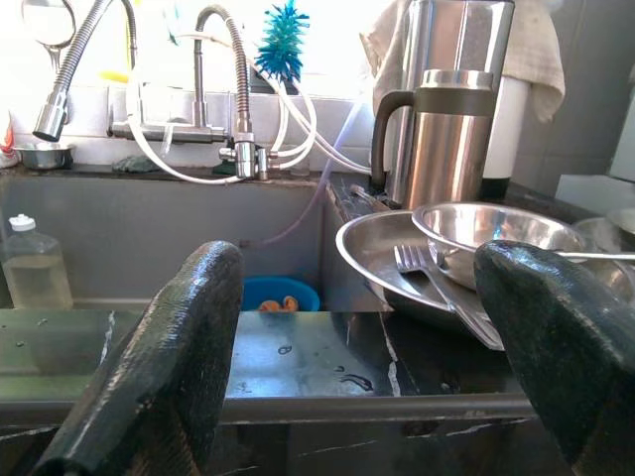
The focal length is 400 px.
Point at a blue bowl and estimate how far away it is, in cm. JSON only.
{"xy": [265, 288], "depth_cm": 65.9}
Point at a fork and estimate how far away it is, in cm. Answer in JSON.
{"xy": [411, 258], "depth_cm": 31.2}
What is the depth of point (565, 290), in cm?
6.9
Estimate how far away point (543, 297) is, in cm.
7.2
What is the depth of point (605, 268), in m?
0.241
